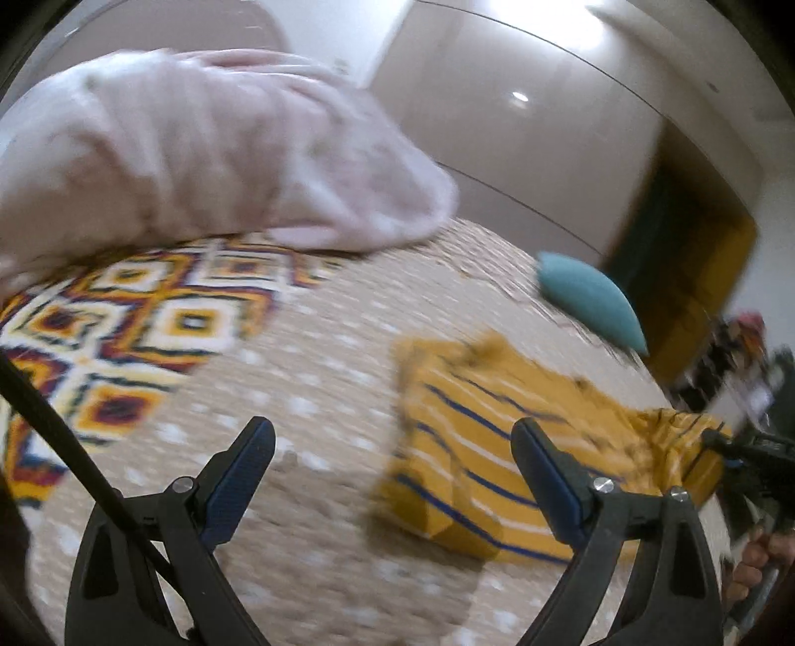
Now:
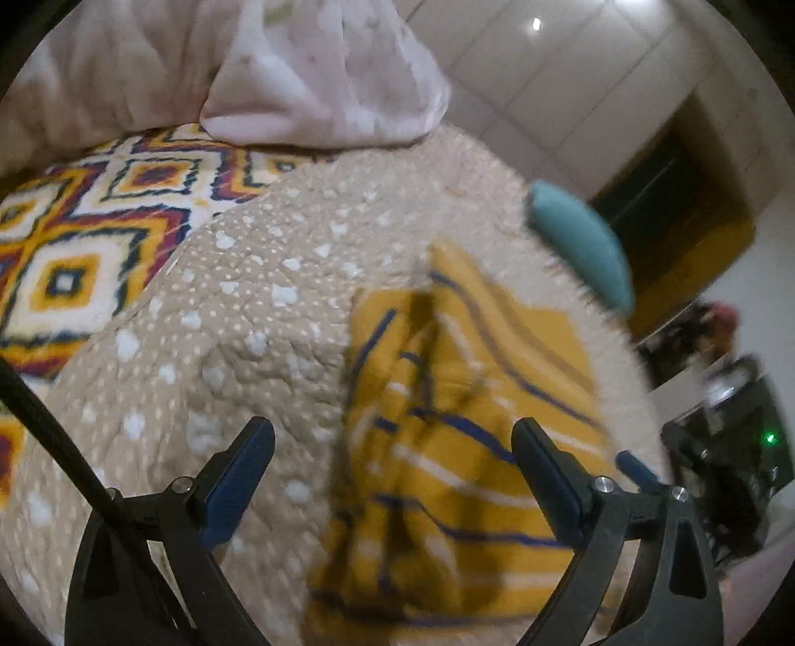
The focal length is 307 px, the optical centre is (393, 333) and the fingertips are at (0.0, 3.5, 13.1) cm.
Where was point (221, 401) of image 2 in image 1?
[316, 391]
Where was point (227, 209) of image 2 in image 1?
[302, 292]
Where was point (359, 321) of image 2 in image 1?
[400, 355]
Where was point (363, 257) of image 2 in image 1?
[399, 322]
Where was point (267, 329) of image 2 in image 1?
[341, 358]
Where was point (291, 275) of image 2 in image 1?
[352, 330]
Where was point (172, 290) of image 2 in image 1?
[277, 333]
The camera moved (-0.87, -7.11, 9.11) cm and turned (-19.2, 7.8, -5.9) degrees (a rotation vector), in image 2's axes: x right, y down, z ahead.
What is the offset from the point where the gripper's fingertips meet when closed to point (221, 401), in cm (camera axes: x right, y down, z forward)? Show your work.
Same point in image 1: (316, 391)
Lens distortion: noticeable, but triangulation still works here
Without the rotation = (316, 391) rotated by (19.2, -7.8, 5.9) degrees = (269, 277)
Shift in y = 277 - 401 = -124 px
Pixels from centre = 277 - 333 = -56 px
Depth = (focal length * move down - pixels from centre * move ahead) / shift = (307 * (-7.11) - (-56) * 9.11) / (-124) = (-2182.77 - (-510.16)) / (-124) = -1672.61 / (-124) = 13.5 cm
Right of the camera ~ -8.7 cm
Down from the camera ~ 3.4 cm
From the fingertips = (right, down, depth) - fingertips = (-8.7, 3.4, 13.5) - (0.0, 3.5, 13.1) = (-8.7, -0.1, 0.4) cm
Would the fingertips close on that exact spot? no
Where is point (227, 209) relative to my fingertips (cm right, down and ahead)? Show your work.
Same point in image 1: (302, 292)
Lens distortion: too large to triangulate
Depth ~ 19.8 cm
Right of the camera ~ -12.8 cm
Down from the camera ~ -9.6 cm
From the fingertips = (right, down, depth) - fingertips = (-12.8, -9.6, 19.8) - (0.0, 3.5, 13.1) = (-12.8, -13.1, 6.7) cm
Would the fingertips close on that exact spot? no
